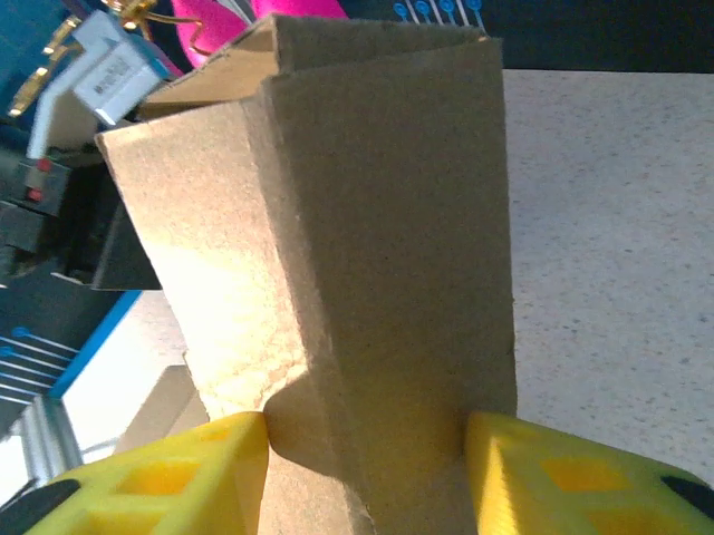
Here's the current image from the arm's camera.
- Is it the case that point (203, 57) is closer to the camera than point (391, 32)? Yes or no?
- No.
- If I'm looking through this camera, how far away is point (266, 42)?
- 2.6 in.
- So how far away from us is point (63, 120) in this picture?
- 8.6 in.
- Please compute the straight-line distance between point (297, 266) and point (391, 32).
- 1.6 in.
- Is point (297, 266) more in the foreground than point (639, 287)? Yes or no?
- Yes.
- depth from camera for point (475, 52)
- 3.0 in.
